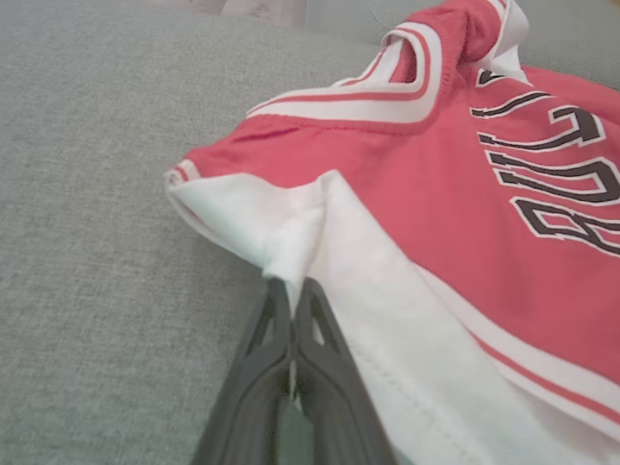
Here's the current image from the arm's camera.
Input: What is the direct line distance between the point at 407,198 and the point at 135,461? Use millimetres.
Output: Approx. 131 millimetres
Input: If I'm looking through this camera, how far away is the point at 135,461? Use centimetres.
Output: Approx. 9.7 centimetres
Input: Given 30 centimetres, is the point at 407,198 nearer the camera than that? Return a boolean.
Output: True
